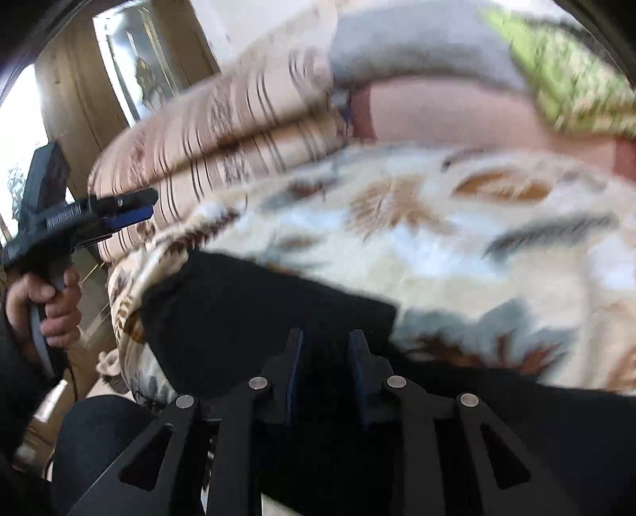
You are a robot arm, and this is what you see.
Question: Straight-line distance, the spot at (372, 237) to the spot at (251, 238) in mm? Leave out the unit.
Answer: 173

Question: What's the depth to the spot at (523, 266) in mm? Leave out the unit.
Answer: 167

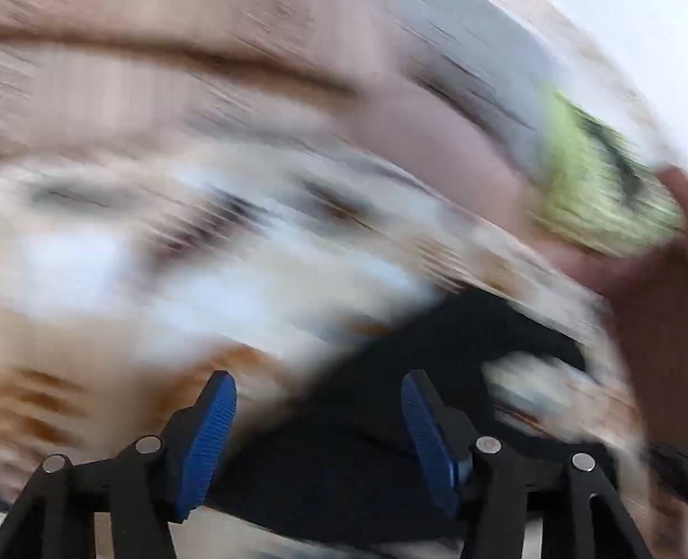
Question: Straight-line distance, the spot at (498, 32) to the spot at (469, 435) in mm? Leave out the unit.
Answer: 863

Question: What's the depth to the spot at (498, 32) in mm? Leave out the unit.
Answer: 592

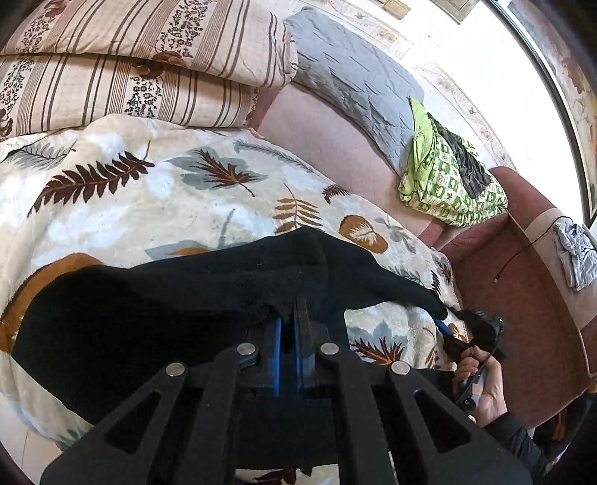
Question: Straight-line distance, the spot at (390, 304) to the spot at (431, 147) in mm? Leave out the unit.
Answer: 479

Question: What's the depth to the spot at (241, 160) in mm? Leave out the unit.
Answer: 398

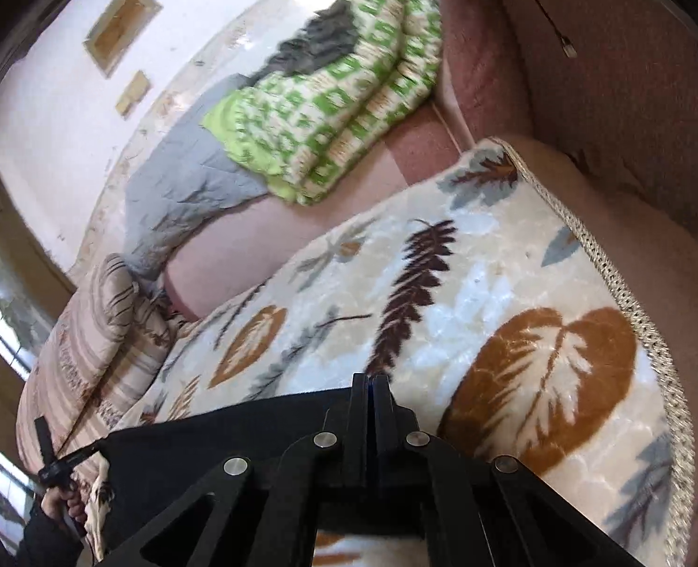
Question: Straight-line distance, the spot at (363, 163) to the spot at (195, 358) in mm? Leave out the unit.
Answer: 462

Question: What's the depth to the spot at (532, 90) in mm? Leave out the unit.
Answer: 314

